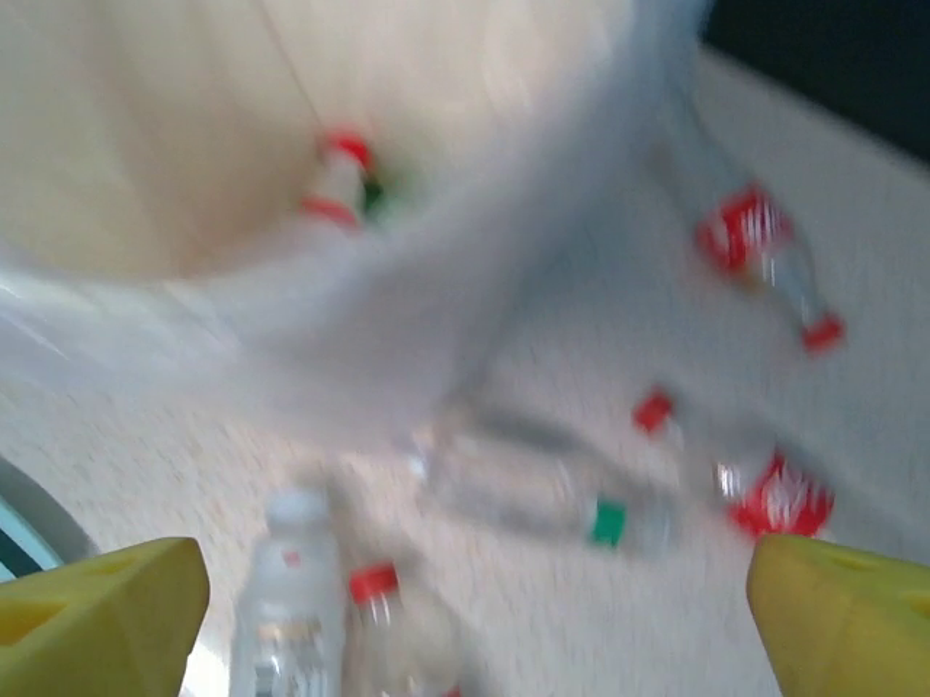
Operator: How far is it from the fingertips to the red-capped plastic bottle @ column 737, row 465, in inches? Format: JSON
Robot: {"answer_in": 14.1}
